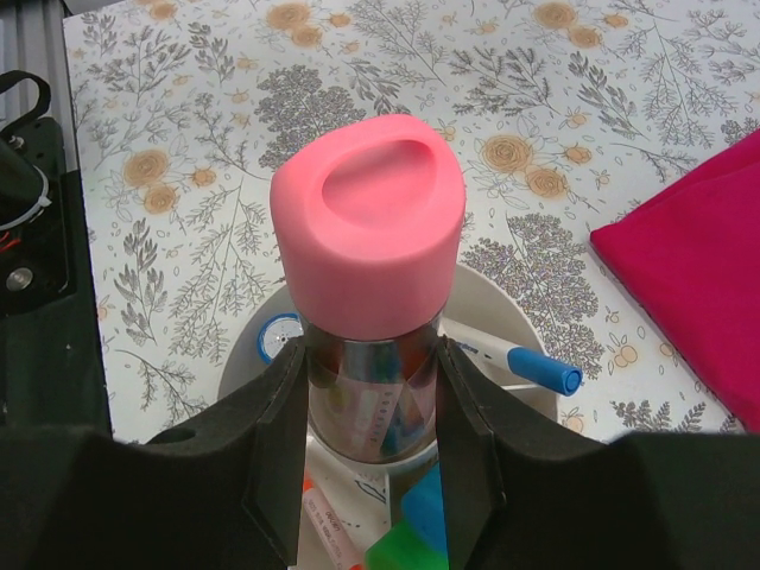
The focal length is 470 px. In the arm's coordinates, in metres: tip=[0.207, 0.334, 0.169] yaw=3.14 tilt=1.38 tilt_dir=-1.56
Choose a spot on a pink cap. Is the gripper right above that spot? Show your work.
Pink cap: pixel (368, 202)
Where the gripper would land: (376, 350)
Gap right in the image ~ 0.004 m
Gap up in the image ~ 0.005 m
Image right, in the arm's axes = (cos(yaw), sin(yaw)) = (cos(3.14), sin(3.14)) = (-1.000, 0.002)
Image up, in the arm's axes = (-sin(yaw), cos(yaw)) = (-0.002, -1.000)
Move = gap right * image right + gap up * image up = 0.004 * (-1.000, 0.002) + 0.005 * (-0.002, -1.000) = (-0.004, -0.005) m
Target = tip + move = (0.207, 0.334) + (-0.004, -0.005) = (0.203, 0.329) m
Distance to move = sqrt((-0.004)**2 + (-0.005)**2) = 0.006 m
Lined up (within 0.02 m)? 0.006 < 0.02, so yes
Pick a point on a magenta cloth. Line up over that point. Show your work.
Magenta cloth: pixel (684, 252)
Where the gripper would land: (376, 350)
Gap right in the image ~ 0.189 m
Gap up in the image ~ 0.109 m
Image right, in the arm's axes = (cos(yaw), sin(yaw)) = (cos(3.14), sin(3.14)) = (-1.000, 0.002)
Image up, in the arm's axes = (-sin(yaw), cos(yaw)) = (-0.002, -1.000)
Move = gap right * image right + gap up * image up = 0.189 * (-1.000, 0.002) + 0.109 * (-0.002, -1.000) = (-0.189, -0.109) m
Target = tip + move = (0.207, 0.334) + (-0.189, -0.109) = (0.018, 0.225) m
Distance to move = sqrt((-0.189)**2 + (-0.109)**2) = 0.218 m
Lined up before moving (within 0.02 m)? 0.218 >= 0.02, so no
